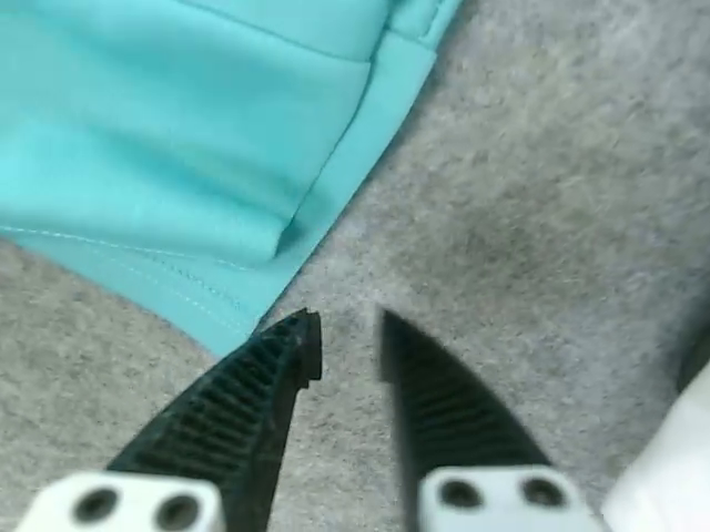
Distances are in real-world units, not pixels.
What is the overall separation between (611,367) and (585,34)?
9.8 centimetres

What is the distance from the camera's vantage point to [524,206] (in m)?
0.130

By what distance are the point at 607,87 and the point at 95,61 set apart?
0.117m

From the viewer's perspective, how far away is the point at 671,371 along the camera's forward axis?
0.512 feet

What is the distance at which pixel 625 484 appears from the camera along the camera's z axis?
0.119m

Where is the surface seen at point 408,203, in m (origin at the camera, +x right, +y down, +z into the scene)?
(0.016, -0.015, 0.132)

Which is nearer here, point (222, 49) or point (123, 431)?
point (222, 49)

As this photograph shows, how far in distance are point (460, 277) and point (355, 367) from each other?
46mm

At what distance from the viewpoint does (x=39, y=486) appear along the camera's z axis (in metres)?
0.188

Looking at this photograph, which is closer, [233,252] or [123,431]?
[233,252]

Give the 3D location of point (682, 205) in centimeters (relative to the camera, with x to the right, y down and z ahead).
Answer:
(8.5, -1.4, 12.8)

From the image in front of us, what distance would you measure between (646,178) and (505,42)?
0.050 m

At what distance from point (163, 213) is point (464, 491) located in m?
0.094

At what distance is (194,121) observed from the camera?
0.400 ft

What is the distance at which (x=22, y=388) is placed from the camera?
0.170m

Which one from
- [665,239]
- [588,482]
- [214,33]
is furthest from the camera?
[588,482]

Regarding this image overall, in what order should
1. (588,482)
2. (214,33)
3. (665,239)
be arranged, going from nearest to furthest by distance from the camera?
(214,33) → (665,239) → (588,482)

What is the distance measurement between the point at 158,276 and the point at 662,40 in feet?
0.459

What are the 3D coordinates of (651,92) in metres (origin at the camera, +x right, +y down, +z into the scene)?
(0.069, -0.038, 0.115)

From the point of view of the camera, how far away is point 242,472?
8.2 centimetres

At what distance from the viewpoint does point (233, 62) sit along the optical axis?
11.3cm

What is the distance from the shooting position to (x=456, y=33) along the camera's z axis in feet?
0.365

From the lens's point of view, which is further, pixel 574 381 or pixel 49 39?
pixel 574 381
